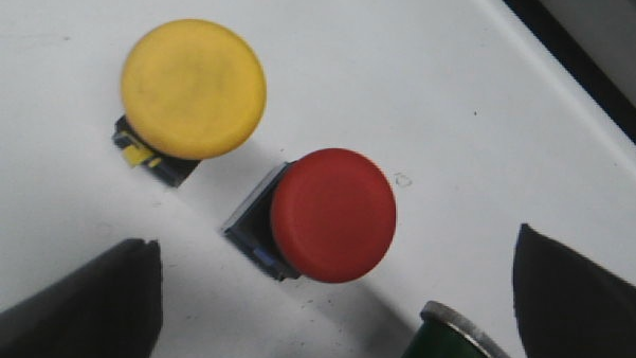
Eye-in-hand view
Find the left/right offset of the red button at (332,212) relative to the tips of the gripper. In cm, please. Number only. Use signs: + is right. -0.1
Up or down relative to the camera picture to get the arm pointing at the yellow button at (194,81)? up
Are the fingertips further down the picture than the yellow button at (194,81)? yes
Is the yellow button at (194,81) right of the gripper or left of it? left
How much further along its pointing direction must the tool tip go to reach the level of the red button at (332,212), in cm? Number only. 3.6
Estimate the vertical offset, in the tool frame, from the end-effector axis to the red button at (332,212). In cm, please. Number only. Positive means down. -0.4
